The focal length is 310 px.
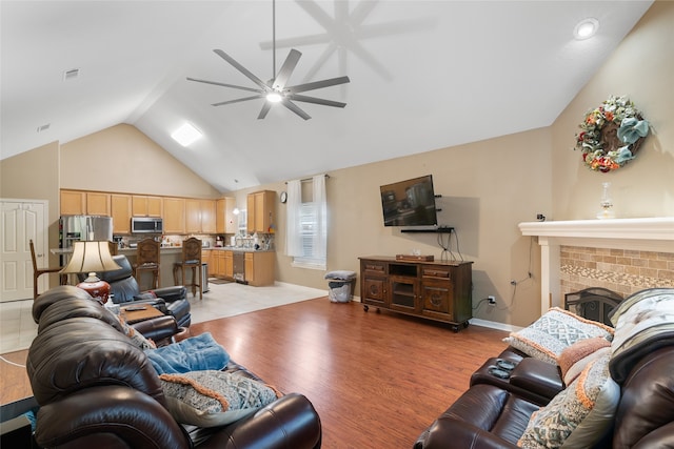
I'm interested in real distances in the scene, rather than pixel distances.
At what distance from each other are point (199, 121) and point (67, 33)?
4108mm

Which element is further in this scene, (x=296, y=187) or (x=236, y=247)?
(x=236, y=247)

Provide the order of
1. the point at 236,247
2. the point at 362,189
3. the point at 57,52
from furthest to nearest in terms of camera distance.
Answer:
the point at 236,247 → the point at 362,189 → the point at 57,52

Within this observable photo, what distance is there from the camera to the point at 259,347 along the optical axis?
3592mm

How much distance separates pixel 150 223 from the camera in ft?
26.8

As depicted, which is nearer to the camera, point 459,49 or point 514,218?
point 459,49

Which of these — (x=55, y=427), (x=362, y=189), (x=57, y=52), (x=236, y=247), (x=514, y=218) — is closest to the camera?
(x=55, y=427)

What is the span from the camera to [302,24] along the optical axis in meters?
3.51

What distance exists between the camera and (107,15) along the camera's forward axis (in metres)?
2.56

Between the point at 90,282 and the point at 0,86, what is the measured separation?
82.8 inches

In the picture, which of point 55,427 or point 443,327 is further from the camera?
point 443,327

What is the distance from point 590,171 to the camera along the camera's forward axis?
129 inches

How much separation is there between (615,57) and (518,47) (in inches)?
34.8

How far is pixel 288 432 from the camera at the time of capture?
1203mm

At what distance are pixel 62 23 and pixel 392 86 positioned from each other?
3.29 metres

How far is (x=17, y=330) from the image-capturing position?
427 cm

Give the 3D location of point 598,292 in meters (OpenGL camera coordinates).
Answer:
(2.65, -0.69, -3.15)

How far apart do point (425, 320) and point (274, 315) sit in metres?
2.30

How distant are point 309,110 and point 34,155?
5970 millimetres

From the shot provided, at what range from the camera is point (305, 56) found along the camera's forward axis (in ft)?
13.0

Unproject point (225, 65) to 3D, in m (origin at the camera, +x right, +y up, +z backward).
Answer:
(-1.64, 2.34, -4.58)

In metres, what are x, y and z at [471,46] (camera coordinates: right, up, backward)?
(1.40, 1.86, -3.26)

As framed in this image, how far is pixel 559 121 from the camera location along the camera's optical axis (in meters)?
3.65
